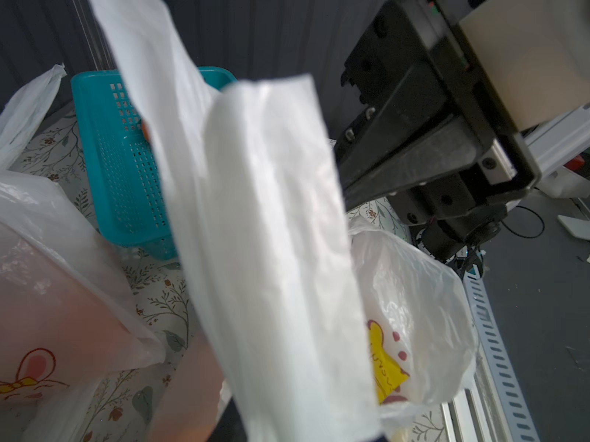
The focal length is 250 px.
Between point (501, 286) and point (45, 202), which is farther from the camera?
point (501, 286)

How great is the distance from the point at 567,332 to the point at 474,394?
244 mm

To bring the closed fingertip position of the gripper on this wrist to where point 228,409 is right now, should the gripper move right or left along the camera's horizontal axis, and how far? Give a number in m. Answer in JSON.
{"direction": "left", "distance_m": 0.017}

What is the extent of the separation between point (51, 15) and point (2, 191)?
484mm

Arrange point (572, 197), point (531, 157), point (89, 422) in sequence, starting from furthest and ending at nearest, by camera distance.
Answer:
point (572, 197) → point (89, 422) → point (531, 157)

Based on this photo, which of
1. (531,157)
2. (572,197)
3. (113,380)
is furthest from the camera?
(572,197)

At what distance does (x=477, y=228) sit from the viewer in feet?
1.172

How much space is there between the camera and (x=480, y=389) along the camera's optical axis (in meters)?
0.342

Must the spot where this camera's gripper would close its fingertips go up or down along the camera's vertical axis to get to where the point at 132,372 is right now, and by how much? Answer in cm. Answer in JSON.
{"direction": "down", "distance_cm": 10.6}

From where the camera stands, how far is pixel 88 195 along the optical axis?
15.39 inches

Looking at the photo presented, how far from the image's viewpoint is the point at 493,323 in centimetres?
40.8

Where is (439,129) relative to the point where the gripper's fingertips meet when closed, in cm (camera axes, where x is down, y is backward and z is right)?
(-8.3, -0.1, 5.6)

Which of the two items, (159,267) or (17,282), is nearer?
(17,282)

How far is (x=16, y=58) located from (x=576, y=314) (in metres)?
1.079

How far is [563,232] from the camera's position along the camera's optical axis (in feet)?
1.948

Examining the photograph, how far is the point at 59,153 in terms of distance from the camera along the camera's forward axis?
1.407ft

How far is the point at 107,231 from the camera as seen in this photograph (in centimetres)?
25.0

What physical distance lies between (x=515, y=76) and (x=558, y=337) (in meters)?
0.536

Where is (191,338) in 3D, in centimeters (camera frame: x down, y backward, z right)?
(13.5, -30.4, -12.7)

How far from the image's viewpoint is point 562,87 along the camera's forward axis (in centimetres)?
8.4

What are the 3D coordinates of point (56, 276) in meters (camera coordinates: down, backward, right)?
(0.044, -0.208, -0.201)

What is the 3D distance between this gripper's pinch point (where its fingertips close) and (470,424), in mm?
366

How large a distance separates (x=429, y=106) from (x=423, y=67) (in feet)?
0.045

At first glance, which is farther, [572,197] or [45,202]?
[572,197]

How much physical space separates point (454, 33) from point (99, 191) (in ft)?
1.105

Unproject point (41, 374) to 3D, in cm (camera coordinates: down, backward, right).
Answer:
(12.2, -20.9, -21.5)

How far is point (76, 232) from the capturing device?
0.234 metres
